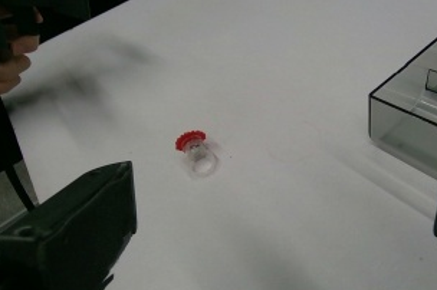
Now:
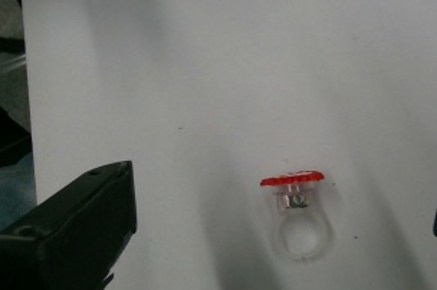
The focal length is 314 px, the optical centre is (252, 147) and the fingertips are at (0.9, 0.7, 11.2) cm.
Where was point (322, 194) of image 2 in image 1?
[210, 147]
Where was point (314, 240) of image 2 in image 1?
[209, 164]
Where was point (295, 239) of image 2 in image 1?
[200, 168]
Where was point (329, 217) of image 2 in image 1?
[215, 154]
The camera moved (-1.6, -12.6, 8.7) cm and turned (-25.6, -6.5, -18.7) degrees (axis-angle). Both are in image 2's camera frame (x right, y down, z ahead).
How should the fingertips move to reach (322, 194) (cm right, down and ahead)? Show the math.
Same point in image 1: (210, 147)
Lens distortion: small
Corrected for the turn = (210, 147) rotated by (25.6, 6.5, 18.7) degrees = (270, -10)
Shift in y = -10 − 194 = -204 px
Pixels from centre = -10 − 147 = -157 px
Depth = (focal length × move down − pixels from centre × move ahead) / shift = (314 × (-12.6) − (-157) × 8.7) / (-204) = (-3956.4 − (-1365.9)) / (-204) = -2590.5 / (-204) = 12.7 cm
Right of the camera = (x − centre x) × depth / focal length = (322 − 252) × 12.7 / 314 = 2.8 cm
Down from the camera = (y − centre y) × depth / focal length = (194 − 147) × 12.7 / 314 = 1.9 cm
Offset = (right, down, depth) − fingertips = (2.8, 1.9, 12.7) − (0.9, 0.7, 11.2) = (1.9, 1.2, 1.5) cm
Between the fingers? maybe
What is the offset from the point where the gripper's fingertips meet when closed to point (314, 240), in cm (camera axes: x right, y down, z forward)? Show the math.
Same point in image 1: (209, 164)
Lens distortion: small
Corrected for the turn = (209, 164) rotated by (25.6, 6.5, 18.7) degrees = (264, 10)
Shift in y = 10 − 240 = -230 px
Pixels from centre = 10 − 147 = -137 px
Depth = (focal length × move down − pixels from centre × move ahead) / shift = (314 × (-12.6) − (-137) × 8.7) / (-230) = (-3956.4 − (-1191.9)) / (-230) = -2764.5 / (-230) = 12.0 cm
Right of the camera = (x − centre x) × depth / focal length = (314 − 252) × 12.0 / 314 = 2.4 cm
Down from the camera = (y − centre y) × depth / focal length = (240 − 147) × 12.0 / 314 = 3.6 cm
Offset = (right, down, depth) − fingertips = (2.4, 3.6, 12.0) − (0.9, 0.7, 11.2) = (1.5, 2.9, 0.8) cm
Between the fingers? no
